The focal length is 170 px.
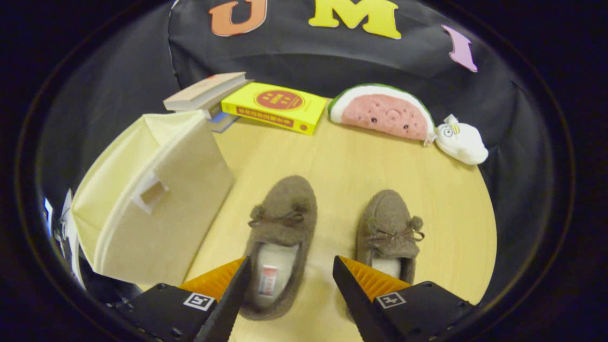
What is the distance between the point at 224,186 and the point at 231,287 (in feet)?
0.705

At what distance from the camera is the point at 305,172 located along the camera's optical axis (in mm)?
335

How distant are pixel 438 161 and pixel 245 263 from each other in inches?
21.63

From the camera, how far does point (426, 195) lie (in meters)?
0.309

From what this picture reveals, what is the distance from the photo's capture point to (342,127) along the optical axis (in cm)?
47.0

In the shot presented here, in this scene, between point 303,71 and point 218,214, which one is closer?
point 218,214

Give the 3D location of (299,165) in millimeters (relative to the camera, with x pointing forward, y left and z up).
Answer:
(348, 10, 13)

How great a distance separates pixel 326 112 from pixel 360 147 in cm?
20.1

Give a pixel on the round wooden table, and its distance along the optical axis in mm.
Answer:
(356, 169), 352 mm

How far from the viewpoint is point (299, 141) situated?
406mm

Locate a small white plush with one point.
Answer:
[460, 141]

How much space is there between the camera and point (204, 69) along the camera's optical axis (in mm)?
640

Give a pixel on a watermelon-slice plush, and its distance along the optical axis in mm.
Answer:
[382, 113], 387 mm

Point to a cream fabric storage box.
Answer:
(155, 201)

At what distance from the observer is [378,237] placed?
0.592 ft

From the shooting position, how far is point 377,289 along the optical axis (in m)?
0.075

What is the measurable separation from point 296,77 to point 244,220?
0.675 metres

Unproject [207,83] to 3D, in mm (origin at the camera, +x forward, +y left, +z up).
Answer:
(449, 323, 355)

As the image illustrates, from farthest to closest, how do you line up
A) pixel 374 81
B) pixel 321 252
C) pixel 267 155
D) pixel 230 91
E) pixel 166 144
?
pixel 374 81 → pixel 230 91 → pixel 267 155 → pixel 321 252 → pixel 166 144

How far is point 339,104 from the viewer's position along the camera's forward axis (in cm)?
42.6

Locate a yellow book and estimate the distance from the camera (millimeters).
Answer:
(275, 106), 423 millimeters

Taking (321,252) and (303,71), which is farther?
(303,71)
